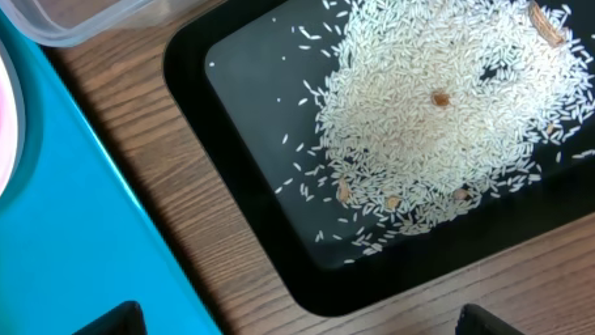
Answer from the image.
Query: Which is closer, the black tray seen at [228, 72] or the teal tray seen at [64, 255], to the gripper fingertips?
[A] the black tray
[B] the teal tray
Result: [A] the black tray
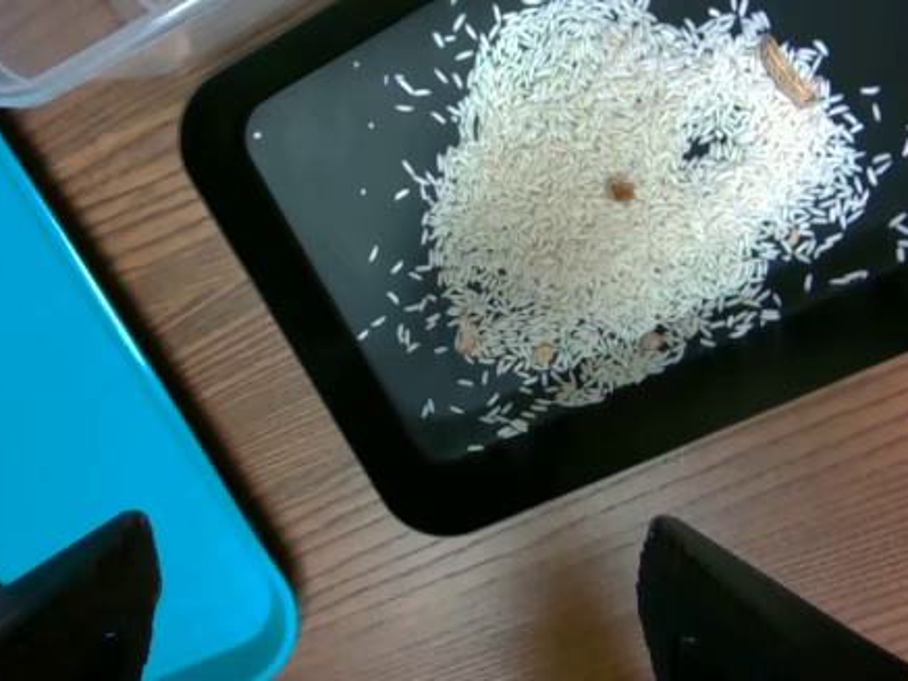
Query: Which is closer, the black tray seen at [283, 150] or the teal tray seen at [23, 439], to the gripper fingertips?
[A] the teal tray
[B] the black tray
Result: [B] the black tray
